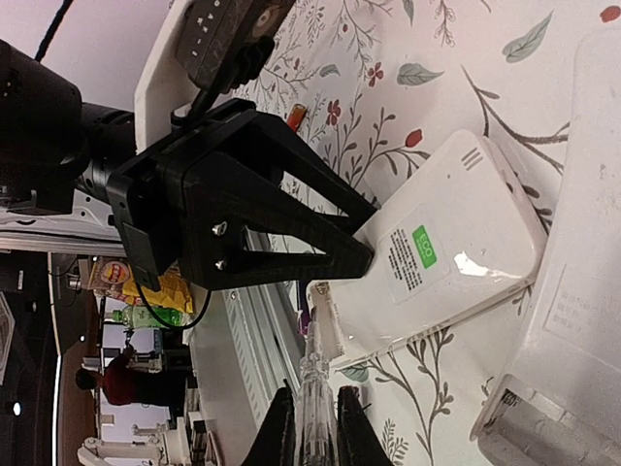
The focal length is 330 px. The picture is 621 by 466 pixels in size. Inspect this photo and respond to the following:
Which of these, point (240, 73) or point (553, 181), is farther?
point (240, 73)

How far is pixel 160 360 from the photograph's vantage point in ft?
9.02

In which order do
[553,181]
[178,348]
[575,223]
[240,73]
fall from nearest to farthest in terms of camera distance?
[575,223] < [553,181] < [240,73] < [178,348]

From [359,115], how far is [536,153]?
112mm

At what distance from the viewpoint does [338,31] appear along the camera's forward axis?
20.8 cm

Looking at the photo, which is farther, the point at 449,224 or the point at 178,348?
the point at 178,348

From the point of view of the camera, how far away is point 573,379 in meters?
0.06

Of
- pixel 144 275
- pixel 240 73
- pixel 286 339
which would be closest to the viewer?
pixel 240 73

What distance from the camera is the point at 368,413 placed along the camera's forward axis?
15.7 cm

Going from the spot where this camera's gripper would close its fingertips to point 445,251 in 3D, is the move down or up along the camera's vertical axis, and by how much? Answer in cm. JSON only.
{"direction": "up", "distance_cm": 4.6}

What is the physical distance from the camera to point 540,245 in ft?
0.25

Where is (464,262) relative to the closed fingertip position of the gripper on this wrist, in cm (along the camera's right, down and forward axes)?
(4.7, -4.3, 0.3)

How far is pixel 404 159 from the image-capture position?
148mm

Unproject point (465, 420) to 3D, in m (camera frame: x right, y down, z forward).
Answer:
(0.059, 0.073, 0.104)

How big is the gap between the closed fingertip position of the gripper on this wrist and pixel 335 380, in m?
0.10

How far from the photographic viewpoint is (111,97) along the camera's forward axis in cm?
46.7

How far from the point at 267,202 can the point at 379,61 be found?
0.358ft

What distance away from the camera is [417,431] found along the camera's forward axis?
0.406 feet

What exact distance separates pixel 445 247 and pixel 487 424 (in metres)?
0.06

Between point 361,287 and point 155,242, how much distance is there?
8.9cm

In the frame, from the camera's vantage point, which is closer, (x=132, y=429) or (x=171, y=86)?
(x=171, y=86)

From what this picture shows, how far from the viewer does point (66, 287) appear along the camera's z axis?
2.419ft

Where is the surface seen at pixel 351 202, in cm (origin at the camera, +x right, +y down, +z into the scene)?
(1.9, -1.3, 15.4)

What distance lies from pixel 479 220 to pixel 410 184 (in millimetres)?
34

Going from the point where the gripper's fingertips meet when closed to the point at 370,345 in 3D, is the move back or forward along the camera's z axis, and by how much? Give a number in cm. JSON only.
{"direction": "forward", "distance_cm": 4.6}

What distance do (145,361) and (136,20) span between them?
9.774ft

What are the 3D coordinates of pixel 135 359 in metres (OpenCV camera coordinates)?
(-1.643, 1.193, 2.626)
